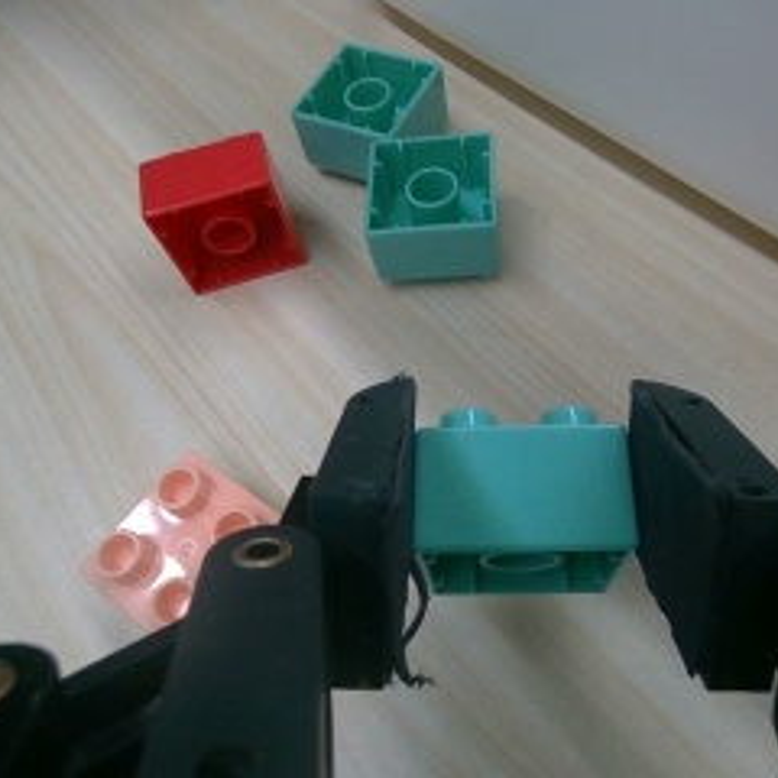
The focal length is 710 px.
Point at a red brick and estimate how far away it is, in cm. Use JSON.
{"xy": [222, 209], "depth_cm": 17.3}
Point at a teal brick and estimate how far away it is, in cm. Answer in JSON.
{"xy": [523, 494], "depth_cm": 9.6}
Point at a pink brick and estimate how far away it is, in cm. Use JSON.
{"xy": [173, 536], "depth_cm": 13.9}
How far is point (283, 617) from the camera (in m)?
0.060
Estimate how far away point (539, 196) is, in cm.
19.7
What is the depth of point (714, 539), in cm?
7.3
